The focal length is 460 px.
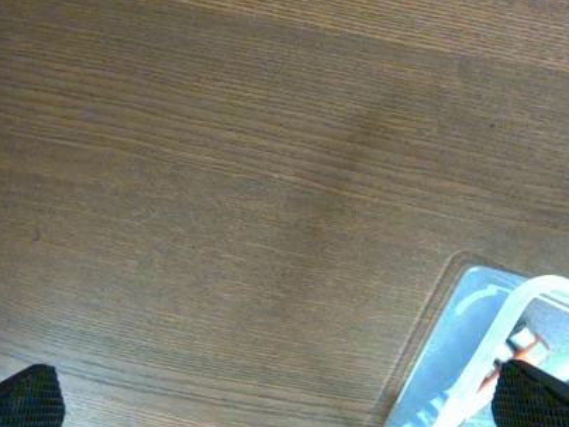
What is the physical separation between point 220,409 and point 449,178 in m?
0.23

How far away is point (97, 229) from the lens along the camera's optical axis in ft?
1.04

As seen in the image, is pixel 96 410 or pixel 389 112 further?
pixel 96 410

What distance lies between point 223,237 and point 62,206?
115mm

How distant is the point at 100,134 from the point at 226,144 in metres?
0.09

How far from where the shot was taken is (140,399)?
32.3 cm

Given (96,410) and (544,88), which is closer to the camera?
(544,88)

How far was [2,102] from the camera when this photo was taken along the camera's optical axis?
31.6 cm

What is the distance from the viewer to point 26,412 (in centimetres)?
8.1

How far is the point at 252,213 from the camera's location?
1.024ft

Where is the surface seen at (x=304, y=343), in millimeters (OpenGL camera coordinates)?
(14, -90, -315)

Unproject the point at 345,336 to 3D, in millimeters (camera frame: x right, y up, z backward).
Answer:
(42, -84, -314)

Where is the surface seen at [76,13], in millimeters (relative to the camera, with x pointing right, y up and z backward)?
(-141, 136, -310)

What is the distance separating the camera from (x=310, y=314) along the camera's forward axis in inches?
12.36

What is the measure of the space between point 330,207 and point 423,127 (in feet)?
0.27

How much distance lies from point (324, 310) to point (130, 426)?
16.4 cm

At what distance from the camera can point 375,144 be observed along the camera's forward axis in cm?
30.6

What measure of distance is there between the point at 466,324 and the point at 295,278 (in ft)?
0.40

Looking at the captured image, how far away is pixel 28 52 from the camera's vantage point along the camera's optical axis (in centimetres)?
31.3

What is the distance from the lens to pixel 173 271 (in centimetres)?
31.7

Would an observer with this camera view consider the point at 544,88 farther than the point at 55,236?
No
